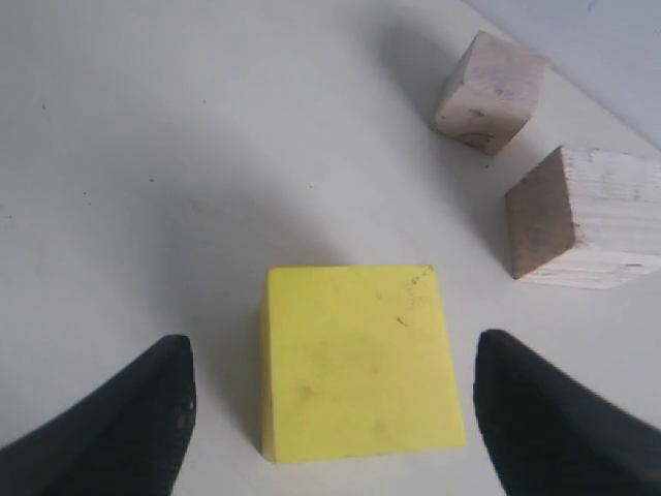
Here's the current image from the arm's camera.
Is the small wood cube at (490, 97) horizontally offset to the right of the gripper? Answer yes or no. Yes
To get to the yellow cube at (358, 382), what vertical direction in the photo does the small wood cube at (490, 97) need to move in? Down
To be at the yellow cube at (358, 382), must the small wood cube at (490, 97) go farther from the camera or closer to it? Closer
Is the small wood cube at (490, 97) on the right-hand or left-hand side of the yellow cube at (358, 382) in this picture? Right
